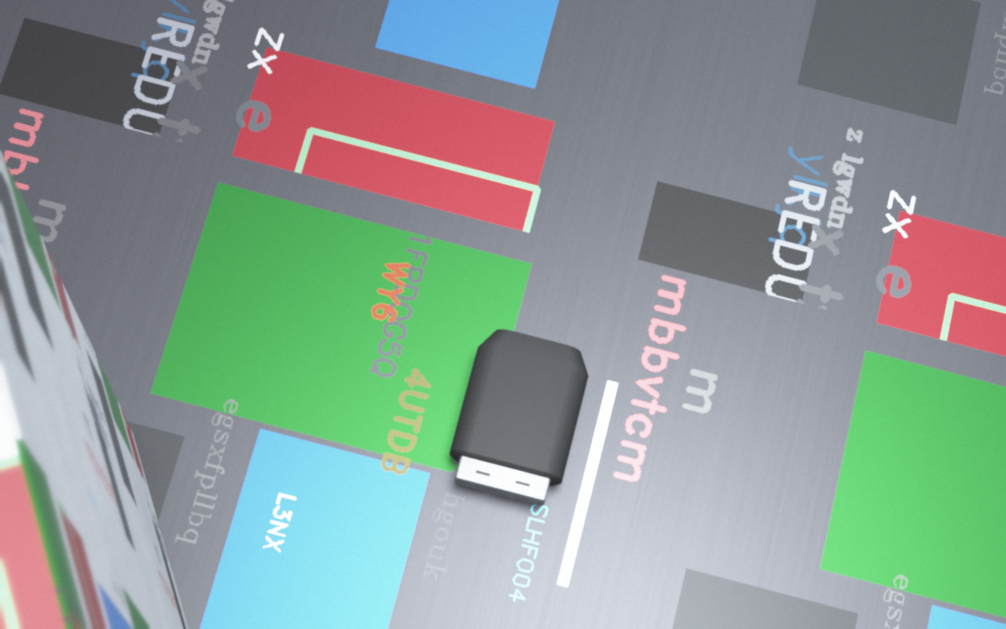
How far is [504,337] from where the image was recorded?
0.561m

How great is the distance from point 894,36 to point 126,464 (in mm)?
269

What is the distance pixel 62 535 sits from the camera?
0.265 meters

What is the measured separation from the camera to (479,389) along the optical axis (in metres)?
0.556

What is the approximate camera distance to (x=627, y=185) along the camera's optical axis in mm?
590

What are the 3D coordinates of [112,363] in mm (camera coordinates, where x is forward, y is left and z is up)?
(566, 107, -13)

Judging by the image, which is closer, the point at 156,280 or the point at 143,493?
the point at 143,493

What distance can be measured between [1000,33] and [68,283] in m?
0.281

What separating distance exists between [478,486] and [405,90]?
4.73 inches

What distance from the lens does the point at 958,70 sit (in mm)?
607

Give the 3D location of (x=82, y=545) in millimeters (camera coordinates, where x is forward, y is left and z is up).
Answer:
(290, 59, -32)

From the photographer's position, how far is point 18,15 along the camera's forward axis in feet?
1.954

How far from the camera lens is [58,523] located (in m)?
0.265

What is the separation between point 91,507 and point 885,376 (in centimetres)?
30.2

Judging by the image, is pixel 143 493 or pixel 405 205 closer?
pixel 143 493

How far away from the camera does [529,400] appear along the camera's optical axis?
556 millimetres

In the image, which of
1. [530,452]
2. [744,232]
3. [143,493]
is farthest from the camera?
[744,232]
